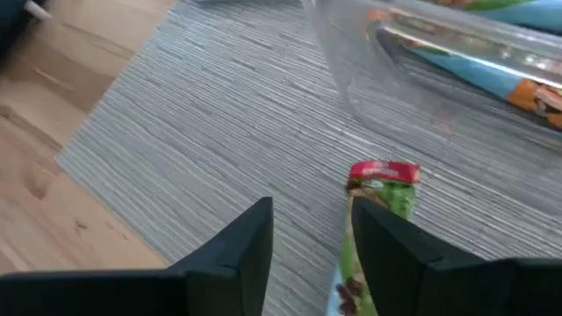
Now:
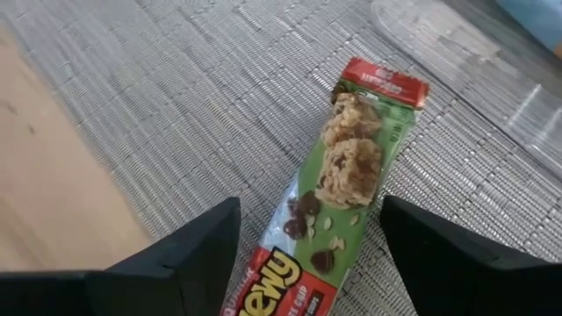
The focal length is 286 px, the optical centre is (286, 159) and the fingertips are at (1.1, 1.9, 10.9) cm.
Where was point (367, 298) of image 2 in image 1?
out of view
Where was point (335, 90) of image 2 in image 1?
[346, 187]
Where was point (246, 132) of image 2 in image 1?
[286, 233]
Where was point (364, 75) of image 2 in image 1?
[366, 170]
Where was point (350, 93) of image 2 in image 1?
[358, 188]
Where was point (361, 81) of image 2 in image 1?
[364, 175]
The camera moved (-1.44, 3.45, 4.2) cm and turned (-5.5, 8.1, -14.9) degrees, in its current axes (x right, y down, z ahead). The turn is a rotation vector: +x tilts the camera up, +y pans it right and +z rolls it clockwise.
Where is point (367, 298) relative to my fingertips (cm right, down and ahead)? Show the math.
Match in image 1: out of view, so can't triangulate
Depth ≈ 10.3 cm
Right of the camera = (x − centre x) × depth / focal length = (367 − 286) × 10.3 / 286 = 2.9 cm
Down from the camera = (y − centre y) × depth / focal length = (298 − 159) × 10.3 / 286 = 5.0 cm
Offset = (right, down, depth) − fingertips = (2.9, 5.0, 10.3) − (1.1, 1.9, 10.9) = (1.8, 3.1, -0.6) cm
Between the fingers? no
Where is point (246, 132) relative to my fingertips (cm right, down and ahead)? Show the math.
Match in image 1: (286, 233)
Lens distortion: small
Corrected for the turn = (286, 233) rotated by (5.5, -8.1, 14.9) degrees = (231, 198)
Disparity in y = 198 − 132 = 66 px
Pixels from centre = 198 − 159 = 39 px
Depth = (focal length × move down − pixels from centre × move ahead) / disparity = (286 × 3.45 − 39 × 4.2) / 66 = (986.7 − 163.8) / 66 = 822.9 / 66 = 12.5 cm
Right of the camera = (x − centre x) × depth / focal length = (246 − 286) × 12.5 / 286 = -1.7 cm
Down from the camera = (y − centre y) × depth / focal length = (132 − 159) × 12.5 / 286 = -1.2 cm
Offset = (right, down, depth) − fingertips = (-1.7, -1.2, 12.5) − (1.1, 1.9, 10.9) = (-2.8, -3.1, 1.6) cm
Between the fingers? no
